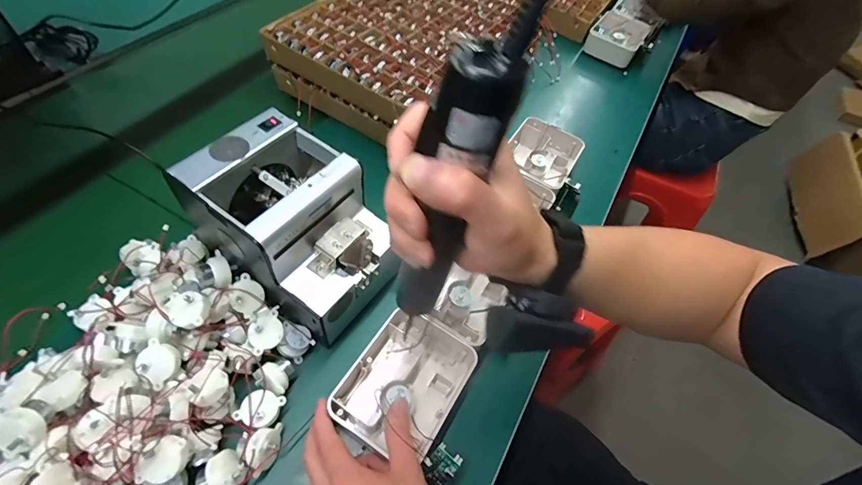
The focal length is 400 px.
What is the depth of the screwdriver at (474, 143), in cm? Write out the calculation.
Edge pixels: (499, 50), (399, 307)
Actual size across the line of sight ≈ 16.5 cm
Apparent size = √((499 − 399)² + (307 − 50)²) = 276 px
Depth = focal length × actual size / apparent size = 400 × 16.5 / 276 = 23.9 cm
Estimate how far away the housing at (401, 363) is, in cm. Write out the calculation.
Edge pixels: (447, 326), (365, 446)
Actual size across the line of sight ≈ 14.3 cm
Apparent size = √((447 − 365)² + (446 − 326)²) = 145 px
Depth = focal length × actual size / apparent size = 400 × 14.3 / 145 = 39.4 cm
